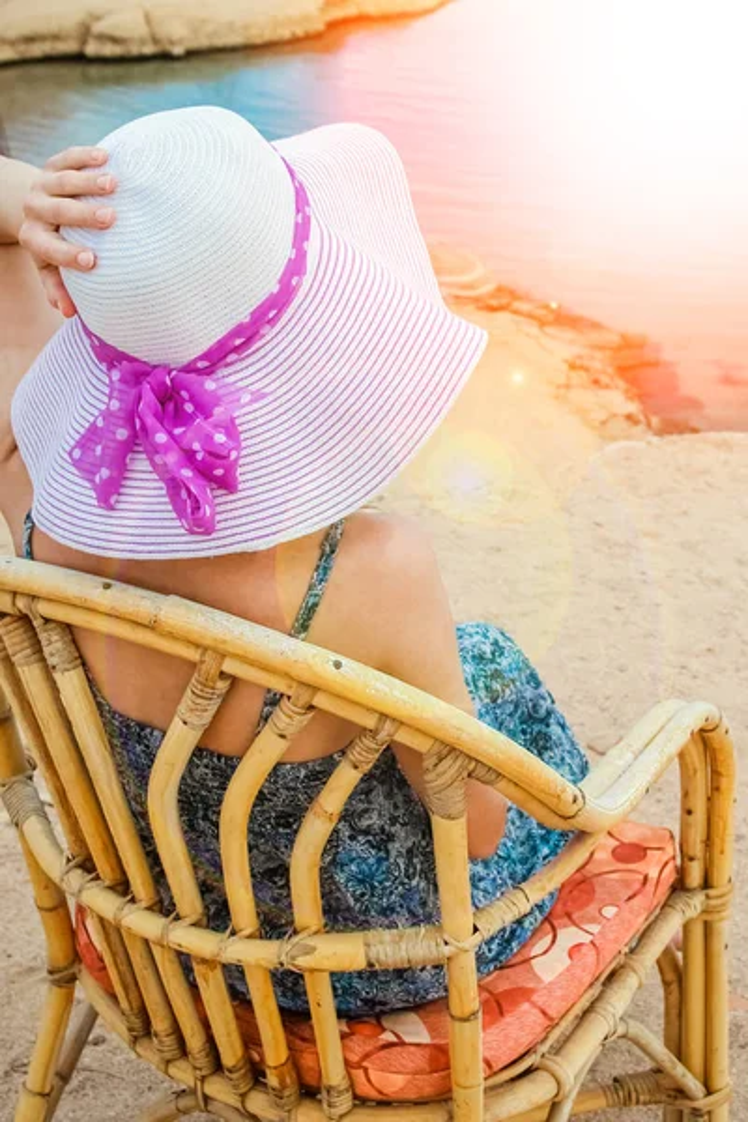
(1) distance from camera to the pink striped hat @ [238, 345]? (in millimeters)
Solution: 1541
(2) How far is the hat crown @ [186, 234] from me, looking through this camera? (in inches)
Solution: 59.2
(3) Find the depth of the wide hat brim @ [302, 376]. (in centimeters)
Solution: 155.2
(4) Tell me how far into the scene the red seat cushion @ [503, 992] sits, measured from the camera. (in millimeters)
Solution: 1779
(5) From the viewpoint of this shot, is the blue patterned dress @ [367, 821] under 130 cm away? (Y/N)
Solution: N
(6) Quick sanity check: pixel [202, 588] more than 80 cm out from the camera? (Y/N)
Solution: Y
